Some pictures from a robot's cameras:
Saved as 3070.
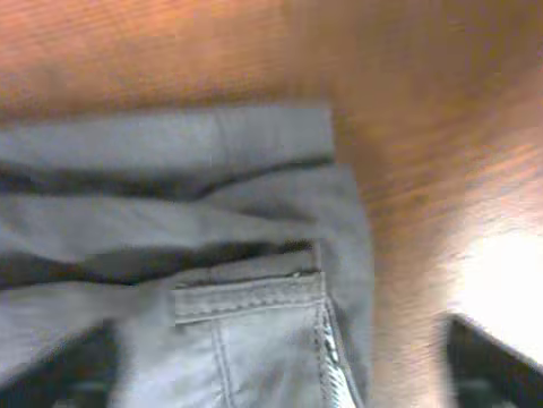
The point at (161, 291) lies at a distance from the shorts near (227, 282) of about 25 mm.
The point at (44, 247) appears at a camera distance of 137 mm.
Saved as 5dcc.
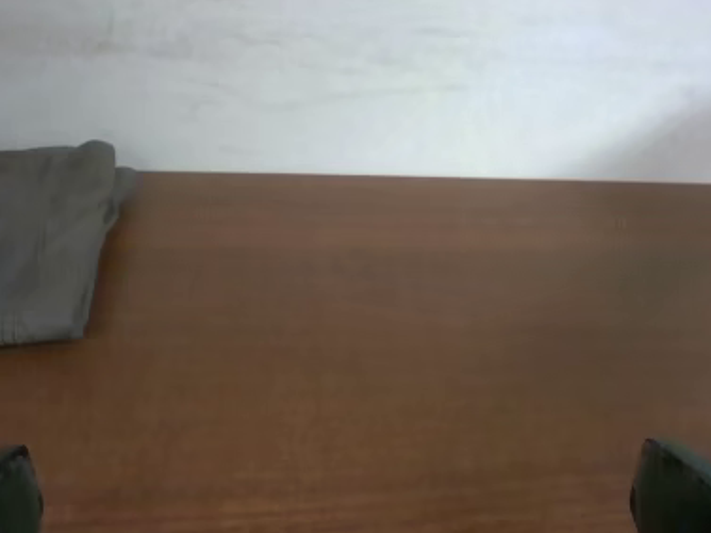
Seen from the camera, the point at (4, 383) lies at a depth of 348 mm.
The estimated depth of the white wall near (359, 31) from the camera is 562 mm.
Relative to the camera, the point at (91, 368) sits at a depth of 364 mm.
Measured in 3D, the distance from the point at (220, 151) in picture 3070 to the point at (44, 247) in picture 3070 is 73 mm.
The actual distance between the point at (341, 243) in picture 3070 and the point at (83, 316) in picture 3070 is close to 103 mm.
